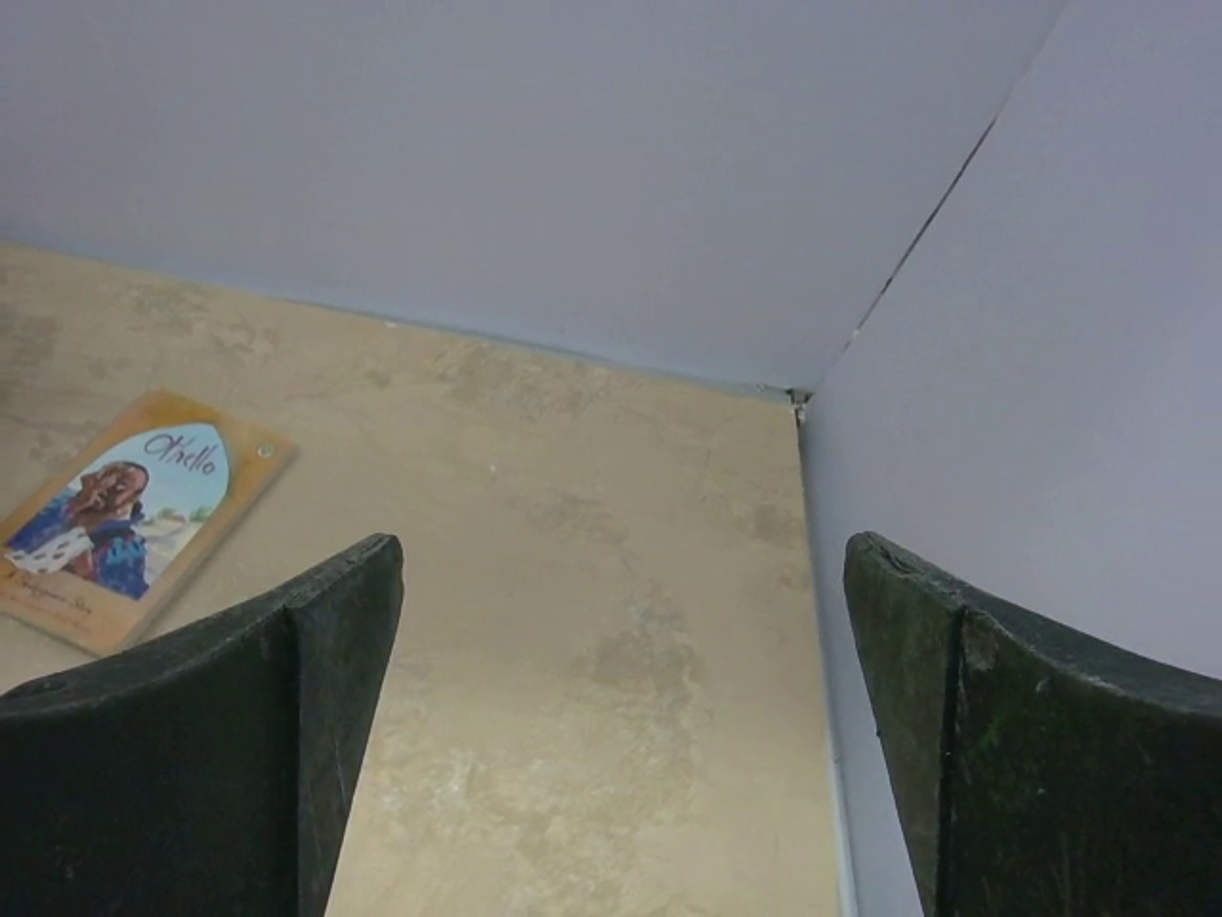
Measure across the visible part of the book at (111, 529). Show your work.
Real span ≈ 19.8 cm
Opposite edges: (30, 623), (215, 410)
Span in the image = √((215 - 30)² + (623 - 410)²) = 282 px
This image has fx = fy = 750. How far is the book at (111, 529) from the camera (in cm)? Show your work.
Depth = focal length × real span / span in the image = 750 × 19.8 / 282 = 52.7 cm
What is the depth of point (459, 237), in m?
0.66
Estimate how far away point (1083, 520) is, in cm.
40.6
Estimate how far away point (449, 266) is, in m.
0.68
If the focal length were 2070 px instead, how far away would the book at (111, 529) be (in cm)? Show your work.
Depth = focal length × real span / span in the image = 2070 × 19.8 / 282 = 145.3 cm
